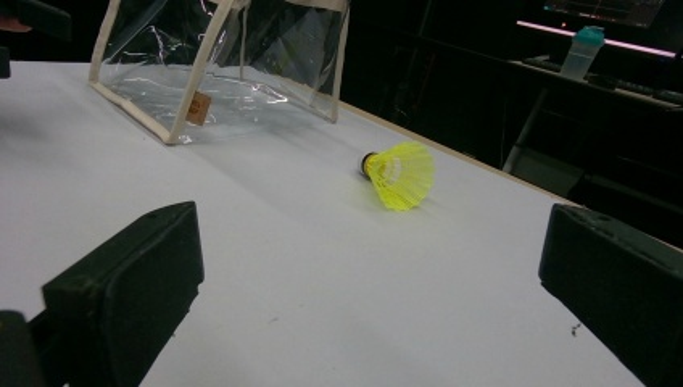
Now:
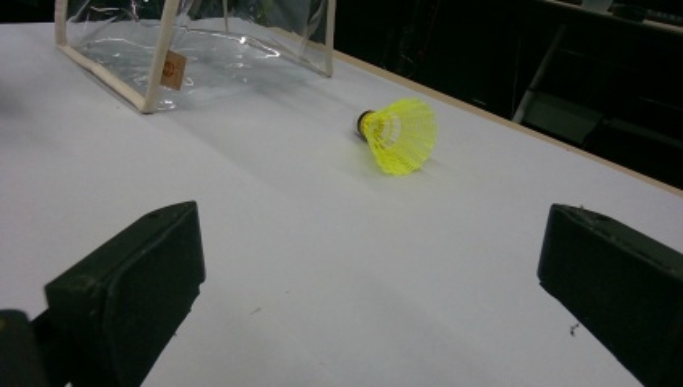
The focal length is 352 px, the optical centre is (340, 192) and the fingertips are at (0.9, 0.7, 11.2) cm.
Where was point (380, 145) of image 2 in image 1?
[382, 184]
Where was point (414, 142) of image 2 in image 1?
[413, 182]
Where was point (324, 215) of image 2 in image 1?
[332, 241]
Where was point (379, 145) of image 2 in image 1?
[381, 184]
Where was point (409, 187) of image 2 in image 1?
[409, 222]
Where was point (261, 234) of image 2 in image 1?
[274, 255]
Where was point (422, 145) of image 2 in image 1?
[421, 185]
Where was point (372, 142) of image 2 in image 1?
[375, 180]
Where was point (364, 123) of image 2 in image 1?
[368, 163]
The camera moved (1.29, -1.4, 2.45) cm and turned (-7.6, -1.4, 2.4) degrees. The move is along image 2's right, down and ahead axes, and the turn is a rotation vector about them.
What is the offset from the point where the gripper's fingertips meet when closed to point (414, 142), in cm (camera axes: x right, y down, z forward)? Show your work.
Same point in image 1: (413, 182)
Lens distortion: small
With the camera's turn undone = (413, 182) rotated by (7.6, 1.4, -2.4) degrees = (422, 131)
Disparity in y = 131 - 142 = -11 px
Pixels from centre = 131 - 192 = -61 px
Depth = (focal length · move down - pixels from centre · move ahead) / disparity = (352 · (-1.4) - (-61) · 2.45) / (-11) = (-492.8 - (-149.45)) / (-11) = -343.35 / (-11) = 31.2 cm
Right of the camera = (x - centre x) · depth / focal length = (414 - 340) · 31.2 / 352 = 6.6 cm
Down from the camera = (y - centre y) · depth / focal length = (142 - 192) · 31.2 / 352 = -4.4 cm
From the fingertips = (right, down, depth) - fingertips = (6.6, -4.4, 31.2) - (0.9, 0.7, 11.2) = (5.7, -5.1, 20.0) cm
Would closing now pinch that exact spot? no
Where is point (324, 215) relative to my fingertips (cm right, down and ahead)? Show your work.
Same point in image 1: (332, 241)
Lens distortion: small
With the camera's turn undone = (332, 241) rotated by (7.6, 1.4, -2.4) degrees = (342, 194)
Disparity in y = 194 - 215 = -21 px
Pixels from centre = 194 - 192 = 2 px
Depth = (focal length · move down - pixels from centre · move ahead) / disparity = (352 · (-1.4) - 2 · 2.45) / (-21) = (-492.8 - 4.9) / (-21) = -497.7 / (-21) = 23.7 cm
Right of the camera = (x - centre x) · depth / focal length = (324 - 340) · 23.7 / 352 = -1.1 cm
Down from the camera = (y - centre y) · depth / focal length = (215 - 192) · 23.7 / 352 = 1.5 cm
From the fingertips = (right, down, depth) - fingertips = (-1.1, 1.5, 23.7) - (0.9, 0.7, 11.2) = (-2.0, 0.8, 12.5) cm
Would closing now pinch that exact spot? no
